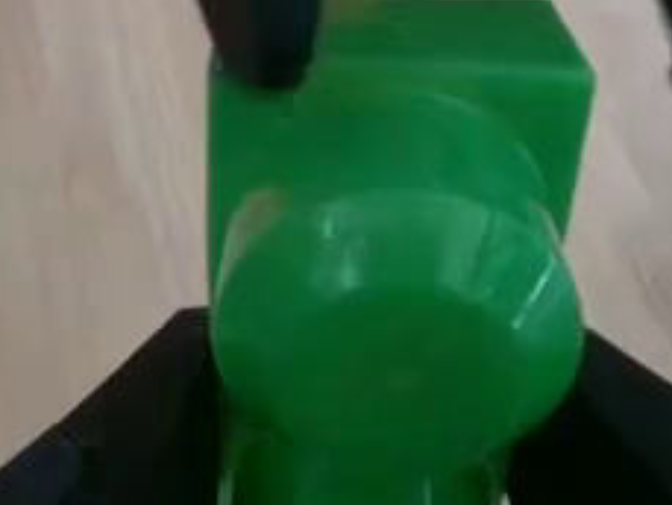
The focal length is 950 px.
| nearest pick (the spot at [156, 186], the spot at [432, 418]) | The spot at [432, 418] |
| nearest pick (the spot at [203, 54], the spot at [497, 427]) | The spot at [497, 427] |
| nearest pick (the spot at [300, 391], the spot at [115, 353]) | The spot at [300, 391] |
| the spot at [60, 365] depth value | 24.8 cm |
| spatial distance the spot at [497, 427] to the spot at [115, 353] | 19.8 cm |
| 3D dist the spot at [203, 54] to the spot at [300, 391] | 27.5 cm |
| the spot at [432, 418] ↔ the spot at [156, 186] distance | 23.1 cm |
